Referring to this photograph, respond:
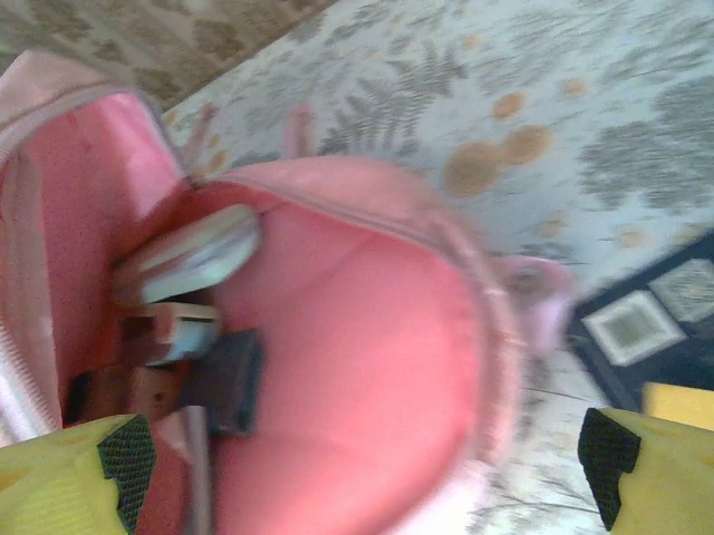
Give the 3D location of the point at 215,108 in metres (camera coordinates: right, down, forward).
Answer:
(-0.192, -0.210, 0.575)

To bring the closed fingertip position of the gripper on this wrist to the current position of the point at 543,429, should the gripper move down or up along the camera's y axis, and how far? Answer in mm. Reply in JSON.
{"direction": "down", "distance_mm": 59}

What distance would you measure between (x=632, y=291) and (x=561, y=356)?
0.053 meters

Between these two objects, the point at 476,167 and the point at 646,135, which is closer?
the point at 646,135

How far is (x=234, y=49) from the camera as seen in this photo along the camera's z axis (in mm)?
597

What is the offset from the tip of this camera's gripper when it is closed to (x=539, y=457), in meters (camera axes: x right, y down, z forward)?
(0.102, 0.074, 0.155)

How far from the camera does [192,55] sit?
0.605 meters

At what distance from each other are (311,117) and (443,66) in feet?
0.486

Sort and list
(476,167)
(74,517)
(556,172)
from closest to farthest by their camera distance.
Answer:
(74,517) < (556,172) < (476,167)

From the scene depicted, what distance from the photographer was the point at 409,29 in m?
0.411

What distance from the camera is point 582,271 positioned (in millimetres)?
263

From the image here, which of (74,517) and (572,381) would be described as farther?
(572,381)

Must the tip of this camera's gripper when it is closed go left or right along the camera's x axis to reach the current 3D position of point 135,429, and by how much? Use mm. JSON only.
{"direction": "left", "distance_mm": 47}

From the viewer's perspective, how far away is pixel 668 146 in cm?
25.7

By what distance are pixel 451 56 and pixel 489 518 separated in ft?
1.149

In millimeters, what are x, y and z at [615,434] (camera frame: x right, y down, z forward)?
(48, 32, 82)

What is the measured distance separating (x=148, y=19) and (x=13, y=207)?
0.470 metres

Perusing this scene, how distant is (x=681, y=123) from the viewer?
257 mm

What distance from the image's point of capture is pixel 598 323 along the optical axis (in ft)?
0.802

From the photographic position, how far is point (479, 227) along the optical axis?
0.311 m

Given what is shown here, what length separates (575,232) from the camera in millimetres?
273

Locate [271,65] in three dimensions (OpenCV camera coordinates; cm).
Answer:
(-10.8, -24.7, 52.9)

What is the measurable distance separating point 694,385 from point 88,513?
253 millimetres

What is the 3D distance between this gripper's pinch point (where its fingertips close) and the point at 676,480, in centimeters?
5.5

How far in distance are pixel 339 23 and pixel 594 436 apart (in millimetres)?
496

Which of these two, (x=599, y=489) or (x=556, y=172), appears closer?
(x=599, y=489)

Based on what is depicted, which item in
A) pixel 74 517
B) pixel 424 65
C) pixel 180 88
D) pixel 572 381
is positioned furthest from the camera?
pixel 180 88
